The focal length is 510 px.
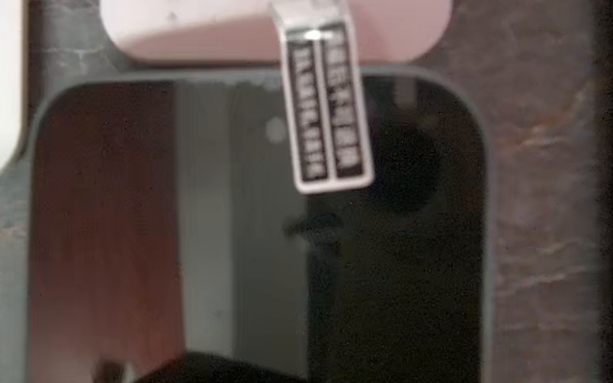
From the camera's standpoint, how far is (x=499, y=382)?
10.7 centimetres

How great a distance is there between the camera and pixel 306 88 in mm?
81

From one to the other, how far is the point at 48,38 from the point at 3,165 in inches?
1.04

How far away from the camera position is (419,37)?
100 mm

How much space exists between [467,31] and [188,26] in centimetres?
5.5

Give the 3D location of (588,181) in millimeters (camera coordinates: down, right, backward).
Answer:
(-2, 52, -110)

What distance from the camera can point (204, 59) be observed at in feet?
0.314

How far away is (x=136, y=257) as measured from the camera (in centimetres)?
8.1

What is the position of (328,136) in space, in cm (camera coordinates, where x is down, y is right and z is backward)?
(-0.8, 0.3, -8.1)

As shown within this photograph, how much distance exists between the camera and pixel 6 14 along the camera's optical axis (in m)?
0.091

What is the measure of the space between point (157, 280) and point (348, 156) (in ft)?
0.116

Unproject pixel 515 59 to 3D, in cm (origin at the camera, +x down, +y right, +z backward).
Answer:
(-2.4, 4.0, -11.0)

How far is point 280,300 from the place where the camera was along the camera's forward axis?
0.081 meters

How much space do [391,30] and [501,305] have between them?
0.053 metres

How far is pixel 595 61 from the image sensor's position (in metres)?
0.111

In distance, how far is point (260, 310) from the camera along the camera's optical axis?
8.1 centimetres
